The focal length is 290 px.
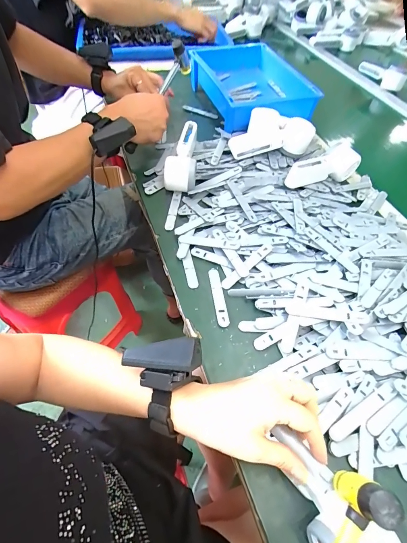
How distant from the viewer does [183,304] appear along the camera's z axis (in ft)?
1.324

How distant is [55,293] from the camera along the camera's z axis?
0.706 meters

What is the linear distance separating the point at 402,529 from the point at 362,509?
0.128m

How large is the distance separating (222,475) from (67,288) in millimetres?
593

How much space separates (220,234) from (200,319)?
0.472 ft

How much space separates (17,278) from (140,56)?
31.50 inches

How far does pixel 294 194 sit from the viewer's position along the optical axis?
1.735 feet

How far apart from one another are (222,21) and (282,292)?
4.464 ft

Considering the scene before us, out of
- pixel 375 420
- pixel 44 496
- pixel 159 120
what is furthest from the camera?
pixel 159 120

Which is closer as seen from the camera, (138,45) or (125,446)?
(125,446)

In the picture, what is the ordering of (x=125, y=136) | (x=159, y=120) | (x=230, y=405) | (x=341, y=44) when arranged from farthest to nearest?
(x=341, y=44)
(x=159, y=120)
(x=125, y=136)
(x=230, y=405)

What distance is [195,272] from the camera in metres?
0.433

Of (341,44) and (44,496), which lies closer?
(44,496)

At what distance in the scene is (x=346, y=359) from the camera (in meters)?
0.343

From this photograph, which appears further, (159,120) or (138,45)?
(138,45)

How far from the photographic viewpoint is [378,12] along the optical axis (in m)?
1.456

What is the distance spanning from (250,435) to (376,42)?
5.104 ft

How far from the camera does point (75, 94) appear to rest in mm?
1074

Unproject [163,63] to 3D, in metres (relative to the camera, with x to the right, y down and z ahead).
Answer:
(-0.135, -0.691, 0.964)

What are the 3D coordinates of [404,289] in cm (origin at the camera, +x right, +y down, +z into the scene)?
(28.6, 2.5, 41.2)

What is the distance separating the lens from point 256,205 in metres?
0.499

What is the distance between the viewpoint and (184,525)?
0.368 meters

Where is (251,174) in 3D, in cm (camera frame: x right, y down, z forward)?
(9.1, -18.5, 55.4)
